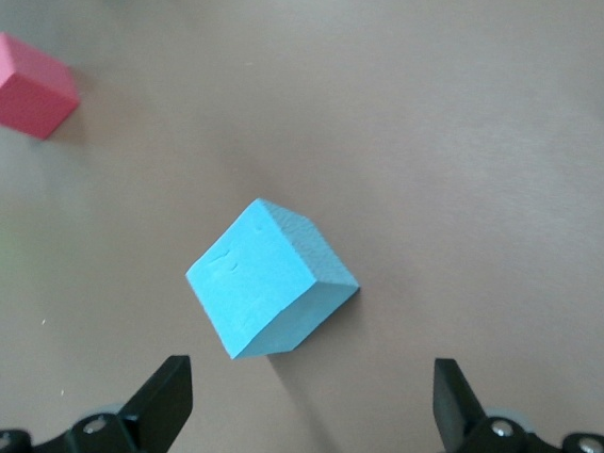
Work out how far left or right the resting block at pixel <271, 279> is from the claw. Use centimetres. 2.6 to the left
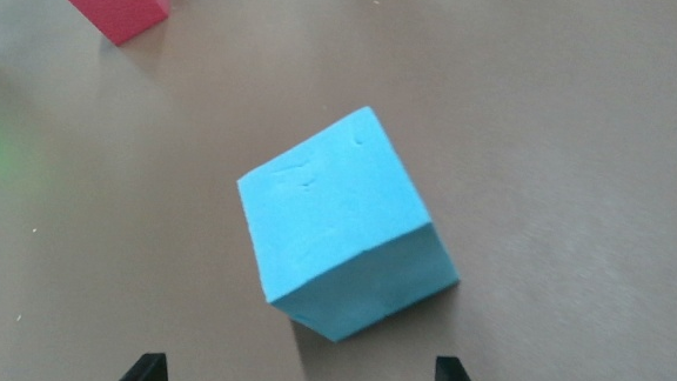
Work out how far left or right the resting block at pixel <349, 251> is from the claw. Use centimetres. 1.6 to the right
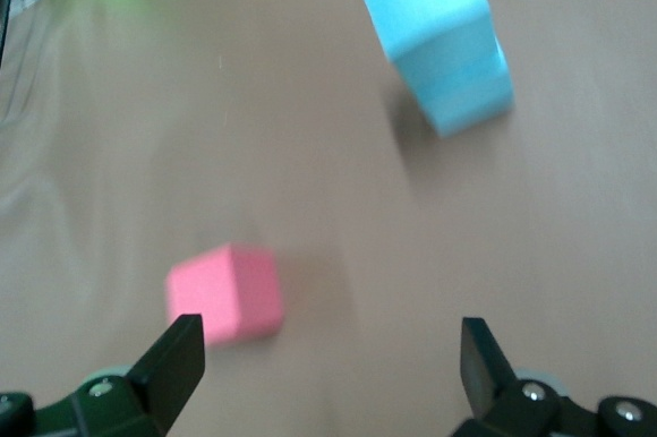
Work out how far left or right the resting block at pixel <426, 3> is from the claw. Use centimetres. 4.6 to the right
